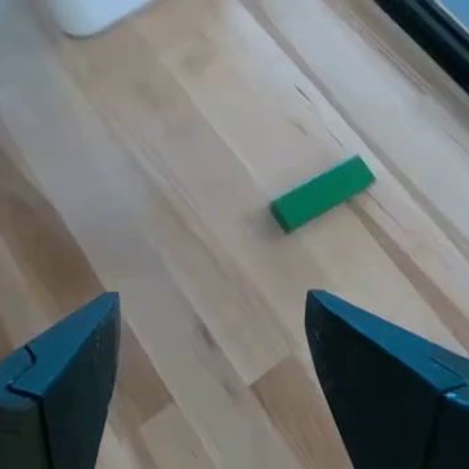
Q: Is the gap between the fingertips and the small green block smaller than 20 inches?
A: Yep
